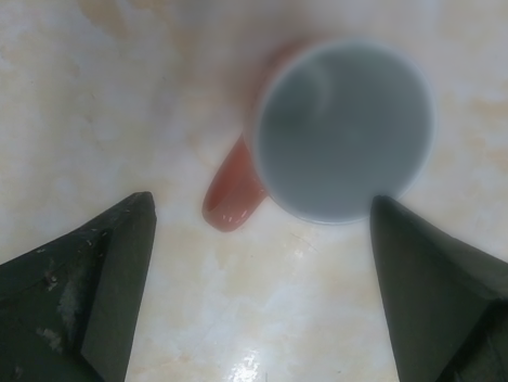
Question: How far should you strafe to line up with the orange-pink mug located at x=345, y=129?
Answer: About 1.6 in to the right.

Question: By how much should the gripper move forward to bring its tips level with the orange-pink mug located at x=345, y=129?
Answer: That'd be 2.8 in.

